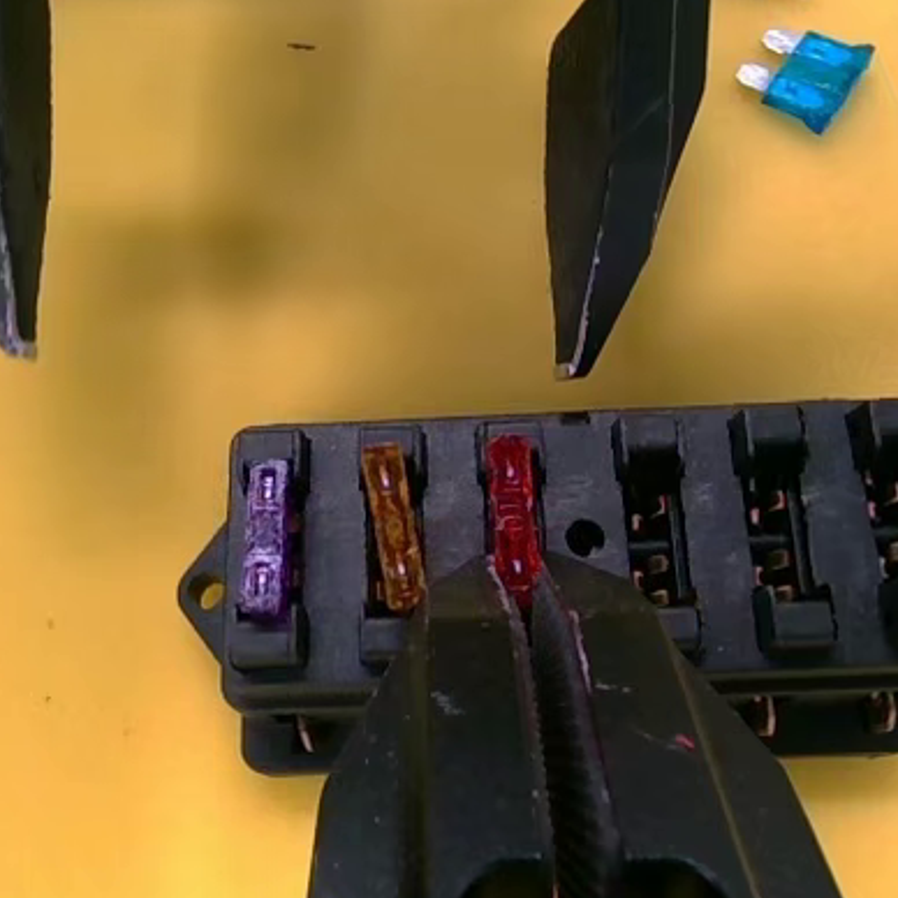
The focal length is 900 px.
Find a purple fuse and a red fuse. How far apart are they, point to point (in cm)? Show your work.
Purple fuse: at (262, 602), depth ~ 10.6 cm
Red fuse: at (510, 452), depth ~ 11.3 cm
Difference in the image plane ~ 3.5 cm
Depth difference = 11.3 - 10.6 = 0.7 cm
Straight-line distance = sqrt(difference in the image plane**2 + depth difference**2) = sqrt(3.5**2 + 0.7**2) = 3.6 cm
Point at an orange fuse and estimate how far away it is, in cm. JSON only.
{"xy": [385, 482], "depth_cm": 11.0}
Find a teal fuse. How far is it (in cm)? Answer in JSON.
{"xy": [813, 84], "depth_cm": 15.6}
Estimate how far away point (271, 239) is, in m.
0.155
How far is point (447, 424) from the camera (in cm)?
11.8
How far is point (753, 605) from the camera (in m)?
0.109
